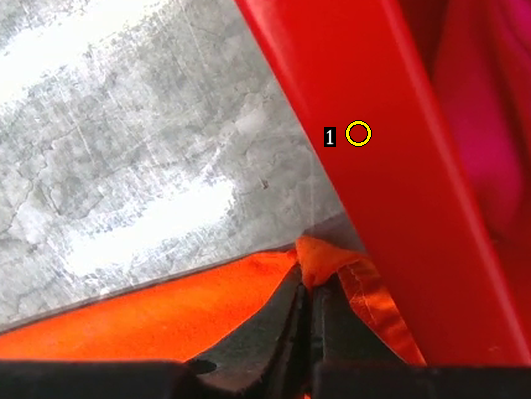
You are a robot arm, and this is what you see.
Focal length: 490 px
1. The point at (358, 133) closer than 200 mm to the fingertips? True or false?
true
